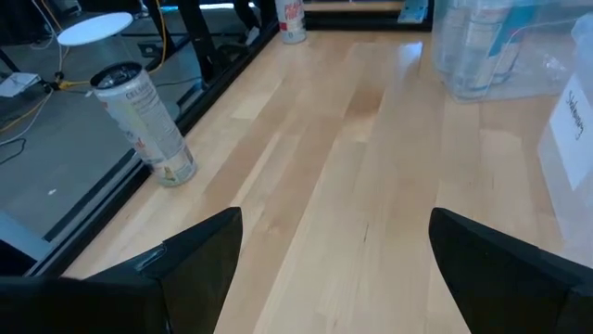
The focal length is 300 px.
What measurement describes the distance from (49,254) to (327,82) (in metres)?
0.467

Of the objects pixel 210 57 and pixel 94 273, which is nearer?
pixel 94 273

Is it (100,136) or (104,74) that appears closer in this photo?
(104,74)

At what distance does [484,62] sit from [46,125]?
293.6 cm

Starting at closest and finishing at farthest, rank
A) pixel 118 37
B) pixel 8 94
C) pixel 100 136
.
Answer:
1. pixel 100 136
2. pixel 8 94
3. pixel 118 37

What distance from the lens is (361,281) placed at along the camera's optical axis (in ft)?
0.941

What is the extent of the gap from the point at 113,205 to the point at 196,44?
6.771 ft

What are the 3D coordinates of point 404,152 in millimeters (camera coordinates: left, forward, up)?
(-139, 395, 23)

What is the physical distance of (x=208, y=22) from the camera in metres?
3.275

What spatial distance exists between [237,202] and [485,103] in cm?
38.3

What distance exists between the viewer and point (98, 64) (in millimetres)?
2902

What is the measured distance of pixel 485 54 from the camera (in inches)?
15.24

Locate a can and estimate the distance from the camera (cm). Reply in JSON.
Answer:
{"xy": [144, 121], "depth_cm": 33.1}

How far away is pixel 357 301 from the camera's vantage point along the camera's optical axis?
0.274 meters

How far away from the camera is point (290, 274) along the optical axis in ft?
0.990

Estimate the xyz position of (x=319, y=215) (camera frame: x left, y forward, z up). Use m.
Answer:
(-0.023, 0.345, -0.053)

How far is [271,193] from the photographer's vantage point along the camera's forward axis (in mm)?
379

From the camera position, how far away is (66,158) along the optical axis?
1.978 m
